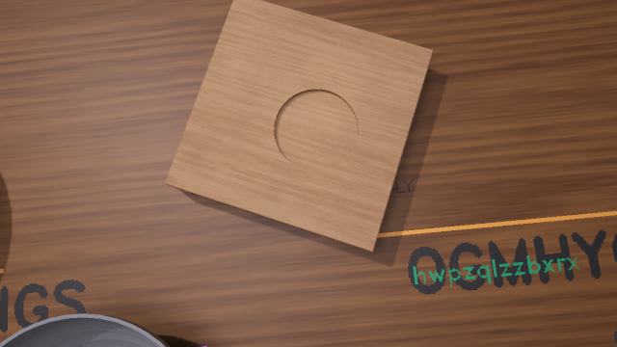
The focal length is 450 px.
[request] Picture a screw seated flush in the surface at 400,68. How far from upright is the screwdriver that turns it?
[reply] 0 deg.
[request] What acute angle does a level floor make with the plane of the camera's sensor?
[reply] 9 deg.
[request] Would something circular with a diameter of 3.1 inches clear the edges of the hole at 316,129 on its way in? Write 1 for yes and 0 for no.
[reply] 0
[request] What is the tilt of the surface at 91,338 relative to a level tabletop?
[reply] 48 deg.
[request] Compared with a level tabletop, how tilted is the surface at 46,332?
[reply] 65 deg.
